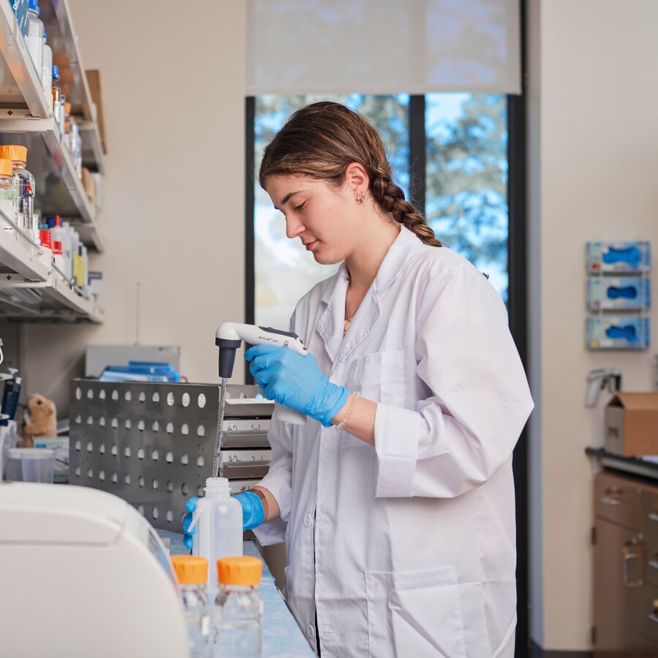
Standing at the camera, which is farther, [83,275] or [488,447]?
[83,275]

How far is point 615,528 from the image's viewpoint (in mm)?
3428

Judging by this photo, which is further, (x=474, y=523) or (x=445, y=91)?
(x=445, y=91)

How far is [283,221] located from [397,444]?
2.70m

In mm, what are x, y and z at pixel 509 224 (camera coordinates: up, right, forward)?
(507, 870, 4023)

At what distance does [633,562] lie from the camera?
3.23 m

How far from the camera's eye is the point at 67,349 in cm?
366

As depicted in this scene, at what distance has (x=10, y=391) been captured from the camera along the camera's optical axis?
2.15 meters

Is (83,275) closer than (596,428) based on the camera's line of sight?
Yes

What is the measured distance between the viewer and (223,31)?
3807 mm

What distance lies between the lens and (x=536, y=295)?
3834 mm

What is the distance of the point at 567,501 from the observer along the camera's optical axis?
3.72 m

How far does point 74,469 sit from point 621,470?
2.38m

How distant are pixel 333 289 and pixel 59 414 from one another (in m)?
2.29

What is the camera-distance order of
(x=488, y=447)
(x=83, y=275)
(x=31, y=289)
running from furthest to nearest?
(x=83, y=275) > (x=31, y=289) > (x=488, y=447)

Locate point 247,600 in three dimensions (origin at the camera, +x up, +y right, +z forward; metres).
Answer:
(-0.32, -0.10, 0.98)

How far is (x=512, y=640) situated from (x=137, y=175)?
283cm

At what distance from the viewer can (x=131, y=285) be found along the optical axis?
3723 mm

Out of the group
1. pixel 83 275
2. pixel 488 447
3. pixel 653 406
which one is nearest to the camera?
pixel 488 447

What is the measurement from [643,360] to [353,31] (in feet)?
6.63

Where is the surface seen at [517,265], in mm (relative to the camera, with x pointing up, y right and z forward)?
(307, 904, 4000)

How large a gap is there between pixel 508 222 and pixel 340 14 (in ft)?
4.14

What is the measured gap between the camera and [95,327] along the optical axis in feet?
12.1
